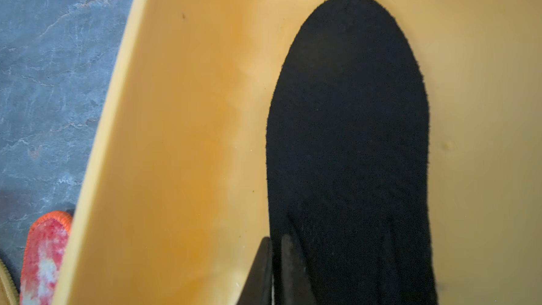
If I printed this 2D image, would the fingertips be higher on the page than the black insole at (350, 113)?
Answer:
no
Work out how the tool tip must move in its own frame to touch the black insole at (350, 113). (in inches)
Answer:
right 1.5 inches; up 1.9 inches; forward 1.4 inches
